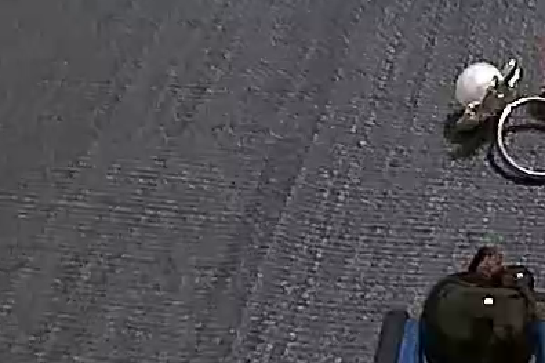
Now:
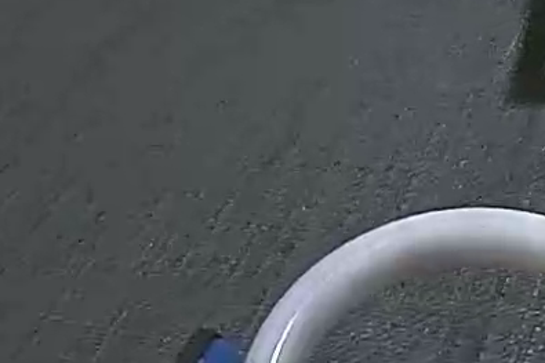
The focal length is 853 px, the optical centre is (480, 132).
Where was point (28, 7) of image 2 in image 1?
out of view
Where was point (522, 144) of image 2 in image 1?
out of view
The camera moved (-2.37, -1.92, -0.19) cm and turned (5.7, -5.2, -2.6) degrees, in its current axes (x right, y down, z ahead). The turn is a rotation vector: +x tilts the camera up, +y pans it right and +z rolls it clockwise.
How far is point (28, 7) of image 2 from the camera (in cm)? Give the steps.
In image 1: out of view, so can't triangulate
Depth ≈ 27.2 cm
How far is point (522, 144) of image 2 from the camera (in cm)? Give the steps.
In image 1: out of view, so can't triangulate
Depth ≈ 22.7 cm
